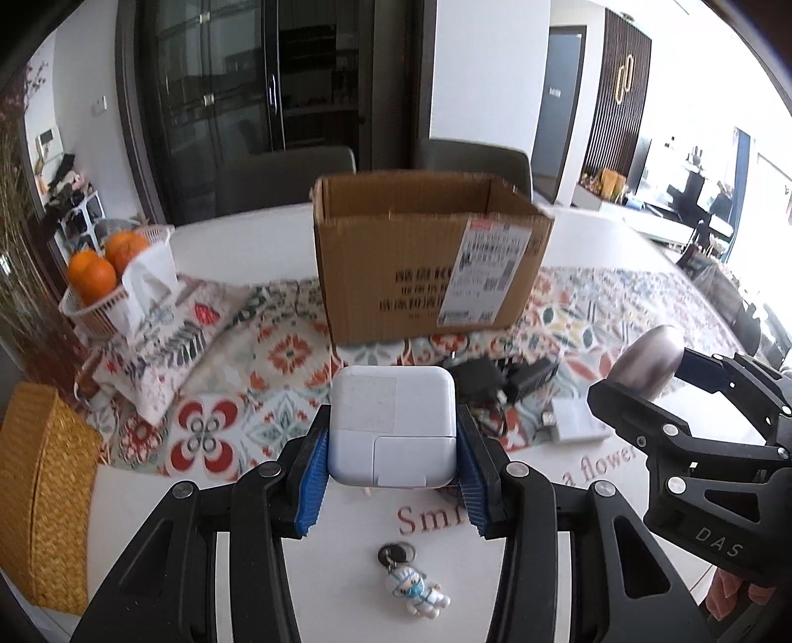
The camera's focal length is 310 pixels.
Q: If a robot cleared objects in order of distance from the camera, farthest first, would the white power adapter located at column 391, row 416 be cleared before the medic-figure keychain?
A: No.
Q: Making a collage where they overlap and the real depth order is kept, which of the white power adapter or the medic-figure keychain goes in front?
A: The white power adapter.
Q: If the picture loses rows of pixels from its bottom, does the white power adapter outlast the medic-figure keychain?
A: Yes.
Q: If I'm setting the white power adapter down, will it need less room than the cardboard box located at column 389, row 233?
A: Yes.
